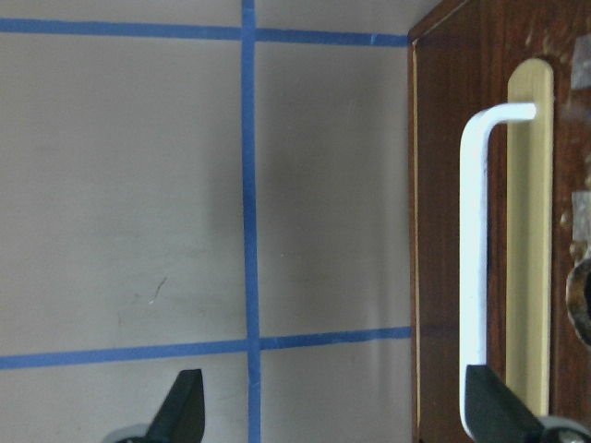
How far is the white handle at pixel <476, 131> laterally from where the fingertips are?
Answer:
Approximately 72 mm to the right.
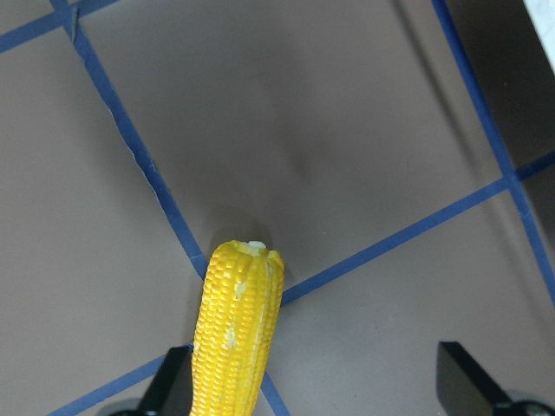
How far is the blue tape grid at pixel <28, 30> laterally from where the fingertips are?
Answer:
Approximately 174 mm to the left.
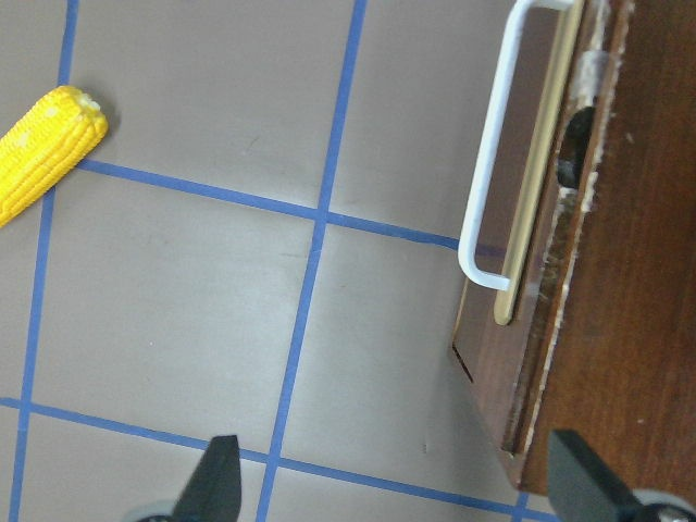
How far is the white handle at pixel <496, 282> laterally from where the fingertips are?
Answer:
Approximately 68 mm to the right.
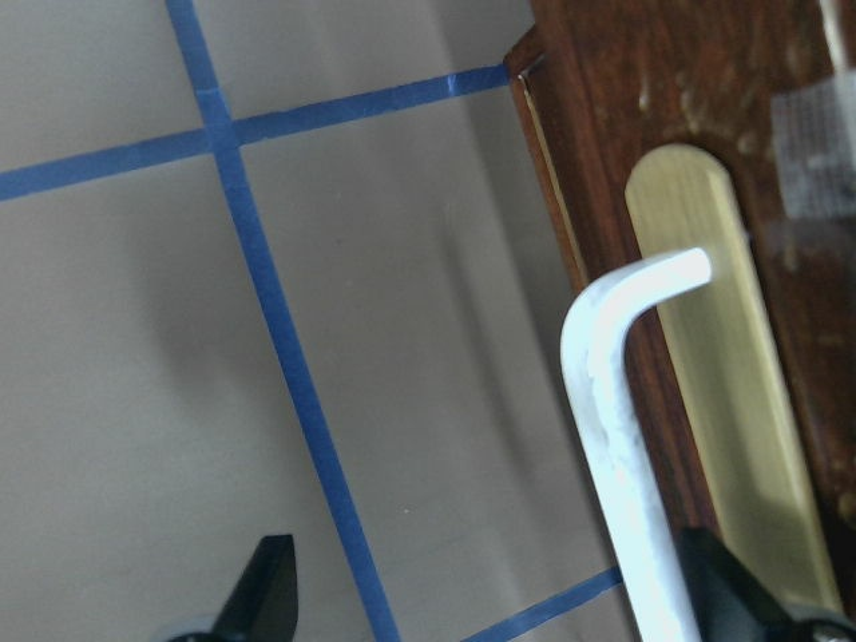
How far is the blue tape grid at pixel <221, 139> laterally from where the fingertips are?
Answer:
Approximately 96 mm to the left.
